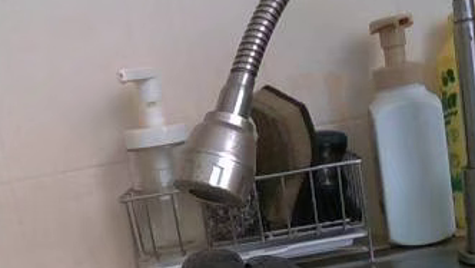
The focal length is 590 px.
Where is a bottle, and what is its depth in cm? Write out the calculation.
Location: (405, 112)
Endpoints: (393, 16), (425, 243)
Apparent span = sqrt((425 - 393)^2 + (243 - 16)^2) = 229 px
Actual span: about 18.4 cm
Distance = focal length * actual span / apparent span = 590 * 18.4 / 229 = 47.4 cm
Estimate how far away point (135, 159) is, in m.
0.50
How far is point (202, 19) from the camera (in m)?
0.52
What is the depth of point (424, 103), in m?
0.46
